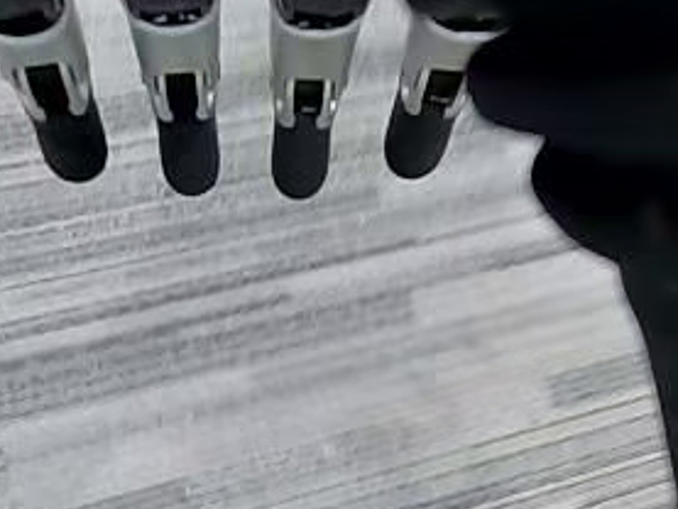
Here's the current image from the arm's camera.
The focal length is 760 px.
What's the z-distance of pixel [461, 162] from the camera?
64.4 centimetres.

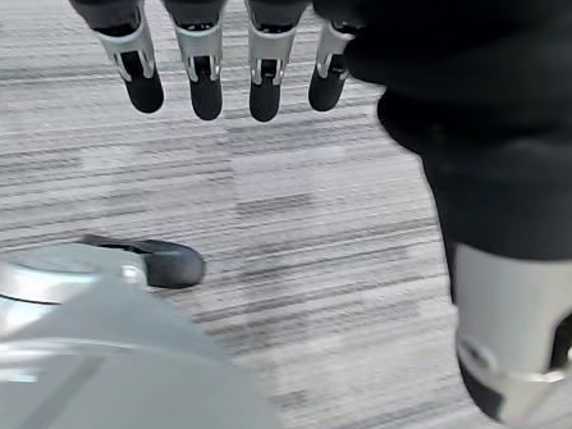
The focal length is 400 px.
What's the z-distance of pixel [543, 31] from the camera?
4.7 centimetres.

